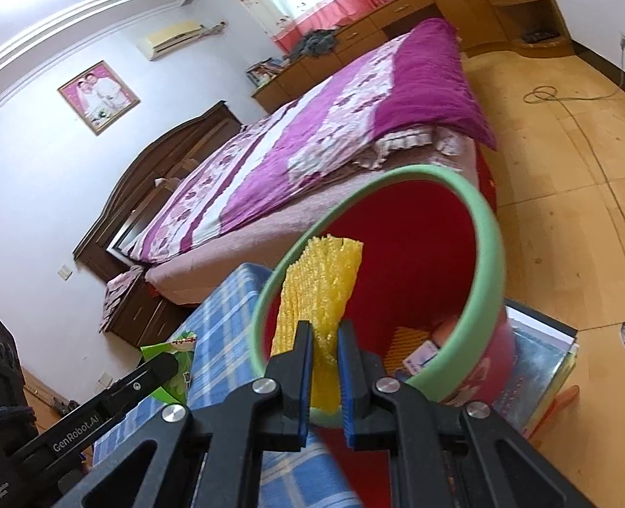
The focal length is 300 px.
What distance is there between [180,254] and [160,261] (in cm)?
35.1

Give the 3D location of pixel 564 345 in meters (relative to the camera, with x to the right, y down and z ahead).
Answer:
(0.327, 0.120, 0.269)

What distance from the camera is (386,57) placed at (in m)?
1.116

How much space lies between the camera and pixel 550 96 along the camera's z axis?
0.992 m

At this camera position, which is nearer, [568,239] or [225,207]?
[568,239]

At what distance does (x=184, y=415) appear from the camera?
2.55 inches

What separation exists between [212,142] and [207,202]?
124.3 cm

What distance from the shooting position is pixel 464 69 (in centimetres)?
181.7

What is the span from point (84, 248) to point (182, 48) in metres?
2.374

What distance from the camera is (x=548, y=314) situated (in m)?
0.553

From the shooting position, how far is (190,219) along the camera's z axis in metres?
1.603

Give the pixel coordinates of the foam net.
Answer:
[316,290]

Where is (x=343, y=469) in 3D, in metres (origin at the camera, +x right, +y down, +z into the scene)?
(0.021, 0.158, 0.176)

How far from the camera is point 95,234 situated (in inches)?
68.07

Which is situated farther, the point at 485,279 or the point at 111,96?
the point at 111,96

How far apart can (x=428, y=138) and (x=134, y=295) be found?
182.0 centimetres

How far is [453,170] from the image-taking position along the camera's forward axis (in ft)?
1.628

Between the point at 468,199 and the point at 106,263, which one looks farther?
the point at 106,263
